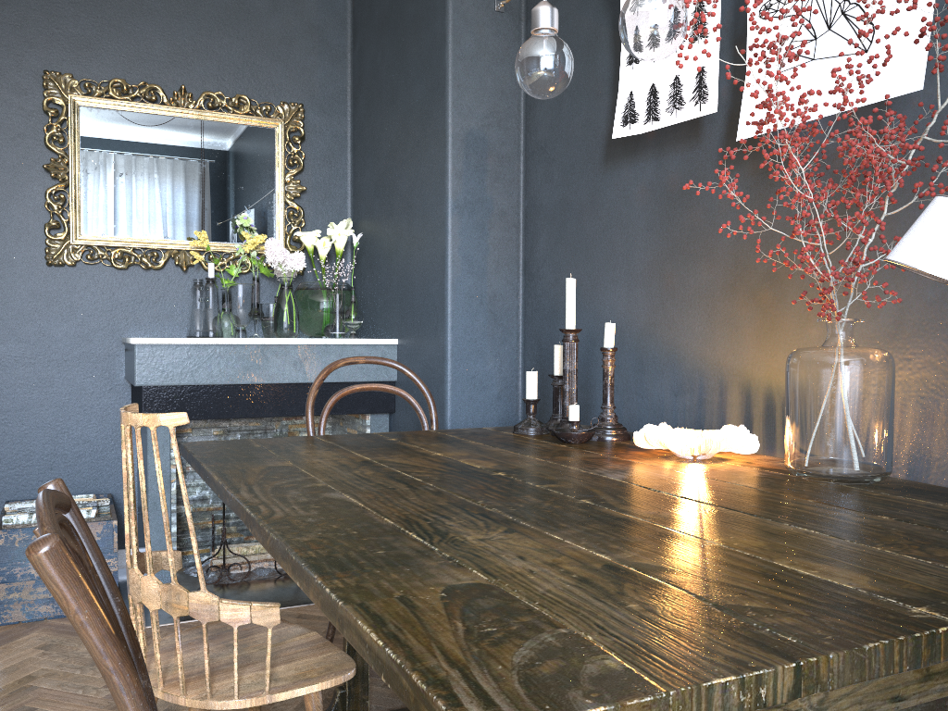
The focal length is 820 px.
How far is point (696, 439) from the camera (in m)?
1.68
